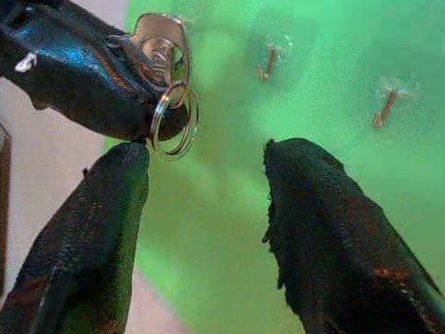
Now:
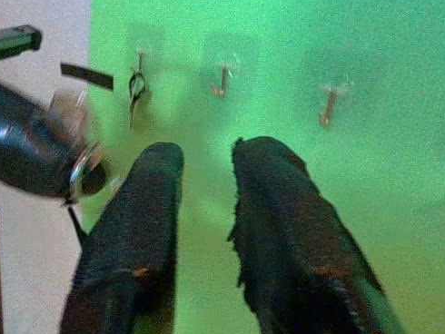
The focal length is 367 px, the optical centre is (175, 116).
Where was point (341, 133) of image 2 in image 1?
[393, 137]
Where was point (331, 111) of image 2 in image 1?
[387, 112]
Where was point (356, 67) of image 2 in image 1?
[426, 69]
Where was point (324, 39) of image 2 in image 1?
[394, 34]
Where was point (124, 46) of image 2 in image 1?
[166, 13]
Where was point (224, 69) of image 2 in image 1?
[273, 51]
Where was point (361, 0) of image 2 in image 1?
out of view
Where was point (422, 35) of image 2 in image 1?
out of view
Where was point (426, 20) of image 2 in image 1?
out of view
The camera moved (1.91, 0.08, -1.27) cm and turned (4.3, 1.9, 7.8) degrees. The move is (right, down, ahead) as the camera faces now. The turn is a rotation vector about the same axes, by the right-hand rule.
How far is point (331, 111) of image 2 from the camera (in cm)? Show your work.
Match in image 1: (387, 112)
Lens distortion: small
Corrected for the turn = (387, 112) rotated by (-4.3, -1.9, -7.8) degrees = (370, 112)
Shift in x = 370 − 331 = 39 px
Pixels from centre = 370 − 175 = 195 px
Depth = (focal length × move right − pixels from centre × move ahead) / shift = (367 × 1.91 − 195 × (-1.27)) / 39 = (700.97 − (-247.65)) / 39 = 948.62 / 39 = 24.3 cm
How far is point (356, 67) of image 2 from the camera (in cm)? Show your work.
Match in image 1: (426, 69)
Lens distortion: small
Corrected for the turn = (426, 69) rotated by (-4.3, -1.9, -7.8) degrees = (400, 66)
Shift in x = 400 − 356 = 44 px
Pixels from centre = 400 − 175 = 225 px
Depth = (focal length × move right − pixels from centre × move ahead) / shift = (367 × 1.91 − 225 × (-1.27)) / 44 = (700.97 − (-285.75)) / 44 = 986.72 / 44 = 22.4 cm
